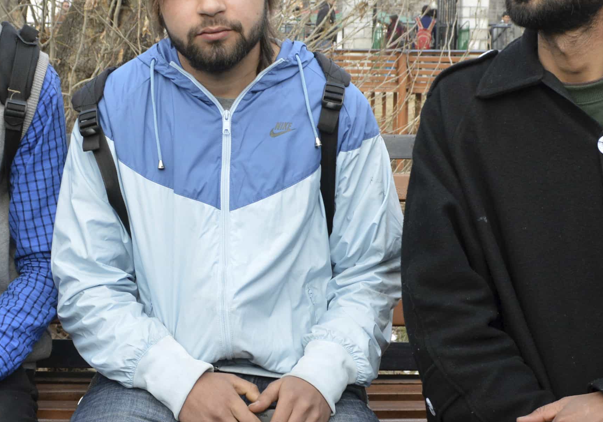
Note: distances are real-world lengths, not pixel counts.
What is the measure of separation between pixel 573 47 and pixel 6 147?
4.73ft

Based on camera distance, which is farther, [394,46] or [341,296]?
[394,46]

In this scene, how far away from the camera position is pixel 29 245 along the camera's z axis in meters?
2.58

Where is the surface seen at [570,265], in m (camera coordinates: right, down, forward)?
(0.59, 0.12, 2.19)

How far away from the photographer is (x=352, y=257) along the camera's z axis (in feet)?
8.40

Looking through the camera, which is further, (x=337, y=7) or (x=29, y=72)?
(x=337, y=7)

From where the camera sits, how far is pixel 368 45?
1027cm

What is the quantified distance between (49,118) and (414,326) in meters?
1.12

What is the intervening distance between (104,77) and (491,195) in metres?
1.07

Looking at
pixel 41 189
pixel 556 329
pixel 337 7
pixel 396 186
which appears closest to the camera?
pixel 556 329

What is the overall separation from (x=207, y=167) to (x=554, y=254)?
2.84 feet

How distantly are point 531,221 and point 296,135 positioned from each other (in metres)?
0.65

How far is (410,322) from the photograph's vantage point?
227 centimetres

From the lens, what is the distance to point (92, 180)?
2482 mm

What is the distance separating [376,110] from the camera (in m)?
8.36

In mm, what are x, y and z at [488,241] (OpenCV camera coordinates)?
(421, 68, 2238)

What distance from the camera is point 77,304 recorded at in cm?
239

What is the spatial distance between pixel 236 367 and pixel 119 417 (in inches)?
12.8

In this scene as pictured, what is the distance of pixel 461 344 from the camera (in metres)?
2.16

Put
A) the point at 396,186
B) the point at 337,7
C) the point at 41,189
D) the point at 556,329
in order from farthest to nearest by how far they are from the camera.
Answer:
1. the point at 337,7
2. the point at 396,186
3. the point at 41,189
4. the point at 556,329

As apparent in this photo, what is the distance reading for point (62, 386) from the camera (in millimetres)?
3009

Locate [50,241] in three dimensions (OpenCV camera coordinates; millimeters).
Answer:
(-677, 82, 2594)

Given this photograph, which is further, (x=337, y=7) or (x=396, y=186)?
(x=337, y=7)
